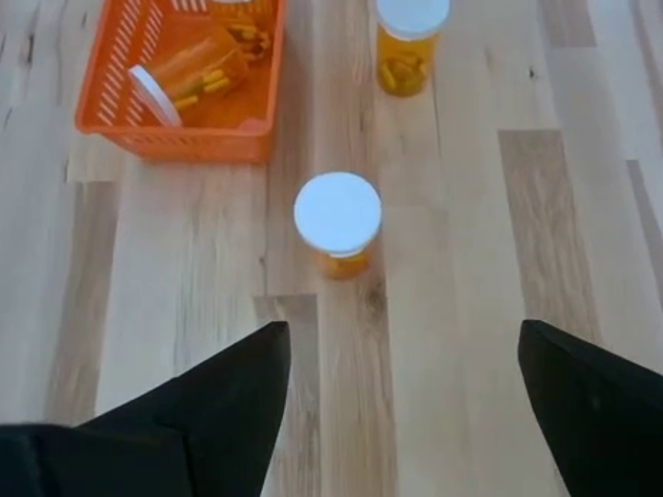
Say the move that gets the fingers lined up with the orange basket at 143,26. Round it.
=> 17 cm to the left, 10 cm up
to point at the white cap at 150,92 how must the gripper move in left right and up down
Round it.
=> 15 cm to the left, 6 cm up
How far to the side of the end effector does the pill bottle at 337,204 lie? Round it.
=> 3 cm to the left
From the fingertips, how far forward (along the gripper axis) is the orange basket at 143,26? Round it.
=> 26 cm
